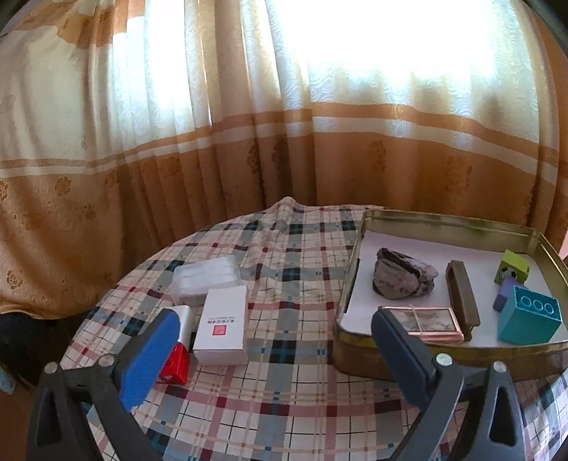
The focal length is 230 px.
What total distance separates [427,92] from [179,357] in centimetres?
59.4

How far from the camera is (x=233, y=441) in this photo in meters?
0.105

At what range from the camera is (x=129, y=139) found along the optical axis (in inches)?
32.85

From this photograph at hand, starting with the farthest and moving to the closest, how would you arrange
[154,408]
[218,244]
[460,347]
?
[218,244]
[154,408]
[460,347]

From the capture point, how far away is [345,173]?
495mm

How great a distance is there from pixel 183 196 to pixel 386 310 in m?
0.840

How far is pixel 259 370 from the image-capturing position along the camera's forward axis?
16.0 cm

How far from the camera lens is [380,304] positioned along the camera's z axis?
20.0cm

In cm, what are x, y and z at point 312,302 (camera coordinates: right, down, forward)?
(2.9, 7.2, 22.5)

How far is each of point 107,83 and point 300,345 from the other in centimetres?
133.4

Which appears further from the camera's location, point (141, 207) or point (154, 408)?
point (141, 207)

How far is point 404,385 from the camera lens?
0.065 m

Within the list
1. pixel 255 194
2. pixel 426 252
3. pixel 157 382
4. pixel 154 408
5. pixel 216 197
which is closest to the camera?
pixel 154 408

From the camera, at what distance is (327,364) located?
0.526ft

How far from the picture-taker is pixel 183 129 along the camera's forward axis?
0.652 metres

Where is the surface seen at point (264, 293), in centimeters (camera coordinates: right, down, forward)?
(-2.0, 6.8, 24.3)

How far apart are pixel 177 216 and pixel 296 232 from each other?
2.177 ft

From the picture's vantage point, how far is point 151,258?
30.8 cm

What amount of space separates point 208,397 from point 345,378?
0.350ft

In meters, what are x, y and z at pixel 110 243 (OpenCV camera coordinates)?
(-0.822, 0.050, 0.880)

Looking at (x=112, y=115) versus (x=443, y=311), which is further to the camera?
(x=112, y=115)

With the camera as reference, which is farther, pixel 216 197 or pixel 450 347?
pixel 216 197

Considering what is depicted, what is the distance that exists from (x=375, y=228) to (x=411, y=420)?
9.24 inches
